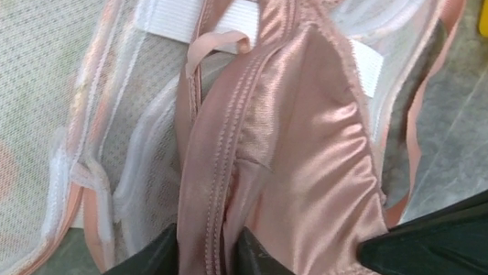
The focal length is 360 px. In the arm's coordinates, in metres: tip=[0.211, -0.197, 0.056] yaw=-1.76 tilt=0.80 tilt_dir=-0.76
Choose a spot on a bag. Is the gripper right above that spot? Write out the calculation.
Bag: pixel (290, 148)
Spot straight below the gripper: (208, 232)
Gap right in the image ≈ 0.045 m
Gap up in the image ≈ 0.032 m
Image right, in the arm's axes = (cos(yaw), sin(yaw)) = (cos(-1.76), sin(-1.76)) = (-0.188, -0.982)
Image up, in the arm's axes = (-sin(yaw), cos(yaw)) = (0.982, -0.188)
Move = gap right * image right + gap up * image up = 0.045 * (-0.188, -0.982) + 0.032 * (0.982, -0.188) = (0.023, -0.050) m
Goal = tip + move = (0.211, -0.197) + (0.023, -0.050) = (0.234, -0.247) m
Length of the move = sqrt(0.023^2 + (-0.050)^2) = 0.055 m
Lined up (within 0.02 m)? 0.055 >= 0.02, so no
